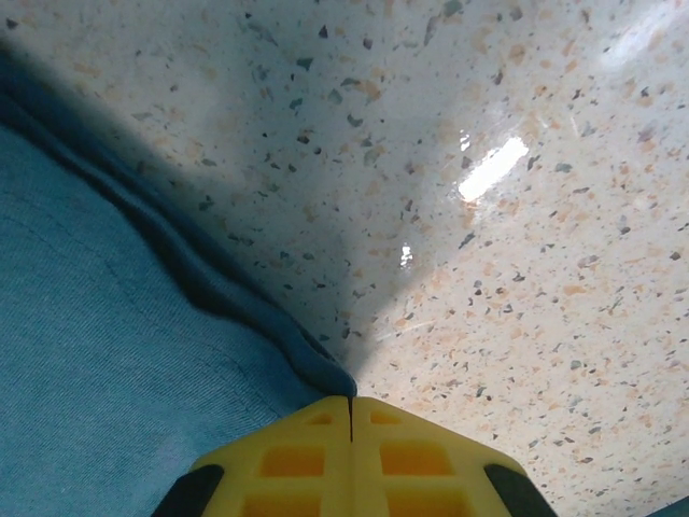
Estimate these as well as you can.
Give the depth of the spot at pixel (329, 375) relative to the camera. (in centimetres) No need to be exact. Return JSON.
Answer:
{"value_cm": 10}
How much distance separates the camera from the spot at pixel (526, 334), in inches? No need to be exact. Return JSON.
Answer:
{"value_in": 4}
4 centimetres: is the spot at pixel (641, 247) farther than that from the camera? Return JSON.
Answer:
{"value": true}
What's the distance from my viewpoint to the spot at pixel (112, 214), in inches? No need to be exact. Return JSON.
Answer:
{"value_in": 3}
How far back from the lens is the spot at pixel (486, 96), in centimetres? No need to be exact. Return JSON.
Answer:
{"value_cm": 8}
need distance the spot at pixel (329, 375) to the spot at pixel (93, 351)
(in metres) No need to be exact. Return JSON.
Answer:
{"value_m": 0.06}
